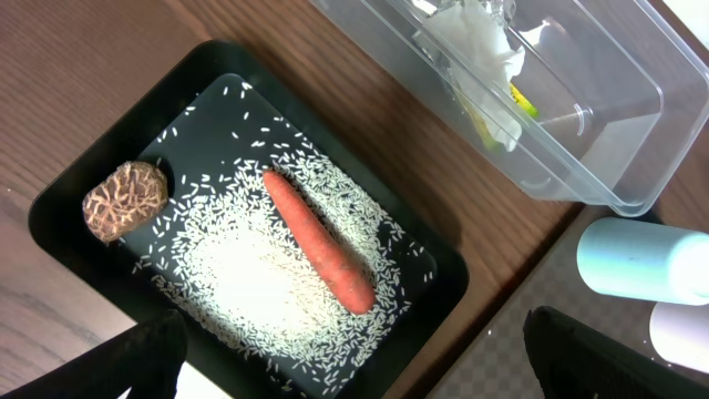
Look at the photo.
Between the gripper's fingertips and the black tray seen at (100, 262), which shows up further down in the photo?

the gripper's fingertips

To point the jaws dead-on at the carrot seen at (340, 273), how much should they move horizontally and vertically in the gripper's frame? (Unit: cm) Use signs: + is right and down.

[-1.1, 10.0]

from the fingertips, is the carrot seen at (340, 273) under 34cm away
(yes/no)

yes

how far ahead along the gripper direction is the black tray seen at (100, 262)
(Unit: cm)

14.7

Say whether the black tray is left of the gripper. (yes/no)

yes

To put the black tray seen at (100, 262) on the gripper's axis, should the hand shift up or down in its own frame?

down

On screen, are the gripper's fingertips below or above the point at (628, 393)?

above

